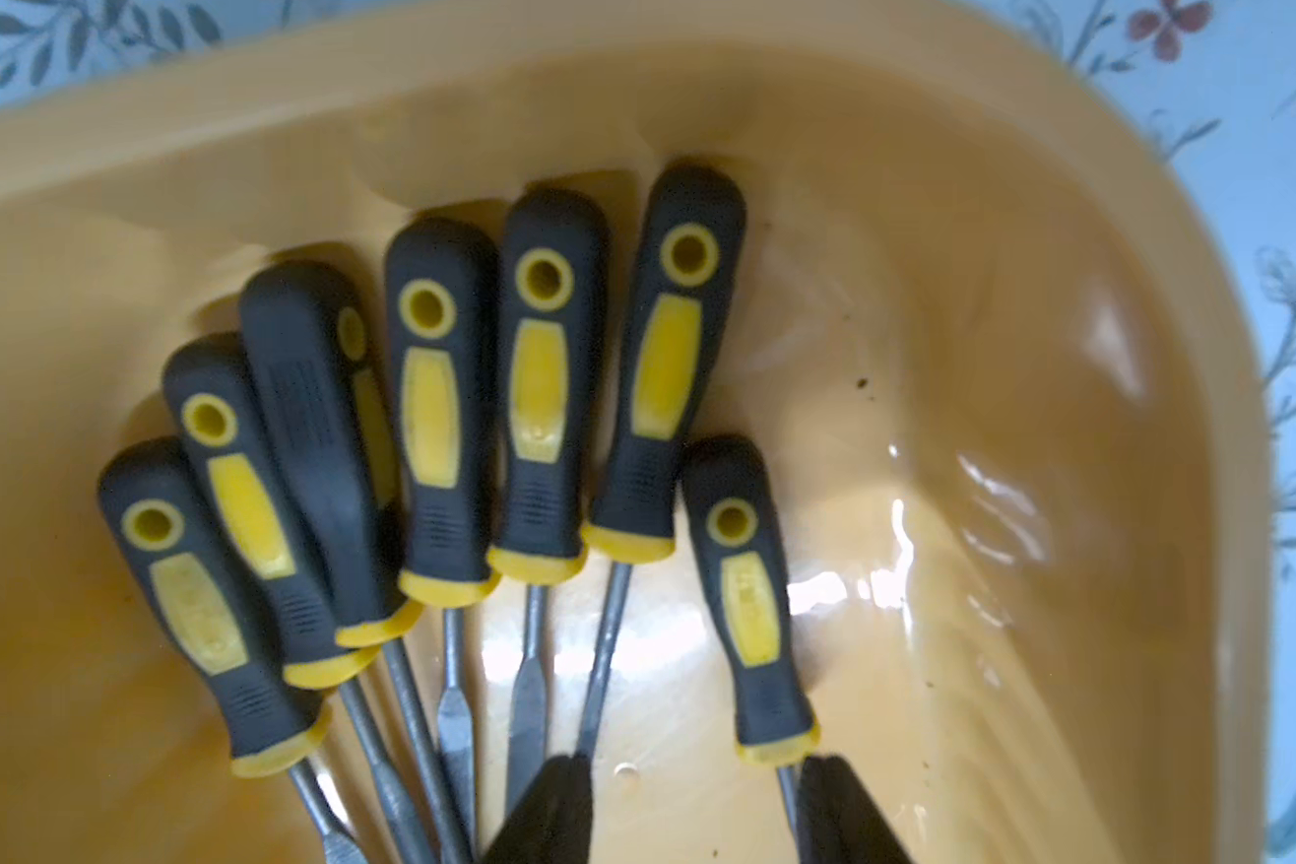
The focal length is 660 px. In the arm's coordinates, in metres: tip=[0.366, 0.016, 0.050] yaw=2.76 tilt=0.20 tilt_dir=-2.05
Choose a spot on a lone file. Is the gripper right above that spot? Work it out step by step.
Lone file: at (748, 590)
Going straight down, the gripper lands at: (703, 619)
Error right in the picture ≈ 0.008 m
Error up in the picture ≈ 0.016 m
Picture right, in the arm's axes = (cos(yaw), sin(yaw)) = (cos(2.76), sin(2.76)) = (-0.928, 0.372)
Picture up, in the arm's axes = (-sin(yaw), cos(yaw)) = (-0.372, -0.928)
Move = error right × picture right + error up × picture up = 0.008 × (-0.928, 0.372) + 0.016 × (-0.372, -0.928) = (-0.013, -0.012) m
Goal = tip + move = (0.366, 0.016) + (-0.013, -0.012) = (0.353, 0.004) m
Length of the move = √((-0.013)² + (-0.012)²) = 0.018 m
Lined up (within 0.02 m)? 0.018 < 0.02, so yes
